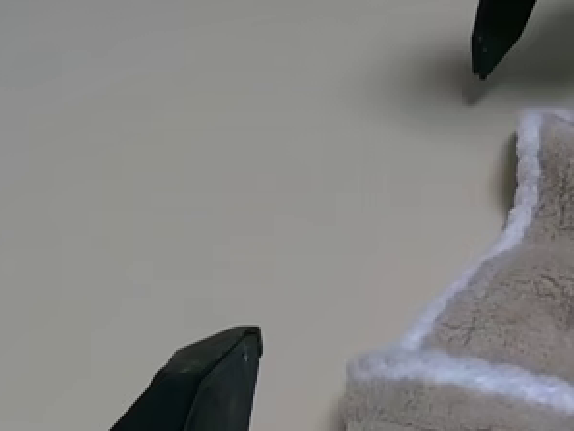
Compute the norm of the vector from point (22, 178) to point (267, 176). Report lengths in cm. 11.5
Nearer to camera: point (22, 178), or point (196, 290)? point (196, 290)
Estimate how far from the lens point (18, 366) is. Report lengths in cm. 26.7
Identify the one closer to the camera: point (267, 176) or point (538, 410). point (538, 410)
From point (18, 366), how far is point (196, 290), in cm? 6.4
